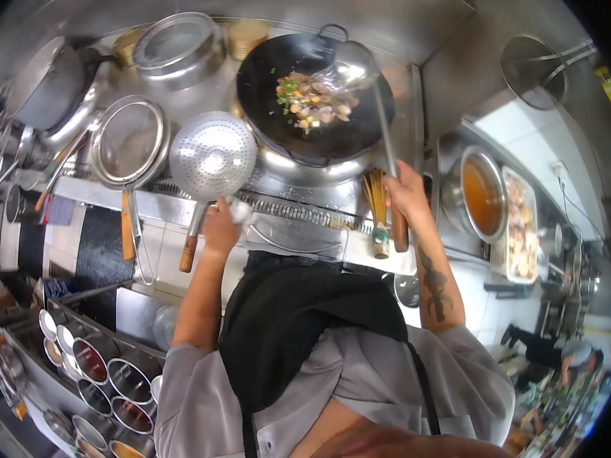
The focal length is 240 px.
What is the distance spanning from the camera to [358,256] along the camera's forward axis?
26.61 inches

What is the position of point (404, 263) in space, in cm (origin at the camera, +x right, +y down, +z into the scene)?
(31.6, 10.6, 69.1)

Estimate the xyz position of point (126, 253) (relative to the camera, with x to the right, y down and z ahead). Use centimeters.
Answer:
(-44.3, 6.1, 45.8)

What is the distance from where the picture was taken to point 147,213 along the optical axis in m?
0.596

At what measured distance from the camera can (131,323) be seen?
99.8 cm

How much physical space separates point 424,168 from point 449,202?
192 mm

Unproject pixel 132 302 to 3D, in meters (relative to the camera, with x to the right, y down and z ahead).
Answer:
(-0.987, 0.427, 1.029)

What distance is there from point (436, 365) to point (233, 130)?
0.707 metres

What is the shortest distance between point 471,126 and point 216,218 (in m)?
0.818

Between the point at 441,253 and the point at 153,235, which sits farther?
the point at 153,235

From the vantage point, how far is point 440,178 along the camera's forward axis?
2.239 ft

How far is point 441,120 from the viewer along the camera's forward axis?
67.5 cm

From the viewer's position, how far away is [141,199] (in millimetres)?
583

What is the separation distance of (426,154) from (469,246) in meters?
0.373

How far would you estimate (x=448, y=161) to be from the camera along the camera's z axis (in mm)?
686

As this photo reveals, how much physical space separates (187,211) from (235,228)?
0.180 m

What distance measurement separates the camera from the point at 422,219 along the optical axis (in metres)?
0.372

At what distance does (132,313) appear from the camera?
1017mm

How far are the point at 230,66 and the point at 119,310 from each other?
1.430 metres

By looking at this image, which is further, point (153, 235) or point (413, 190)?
point (153, 235)
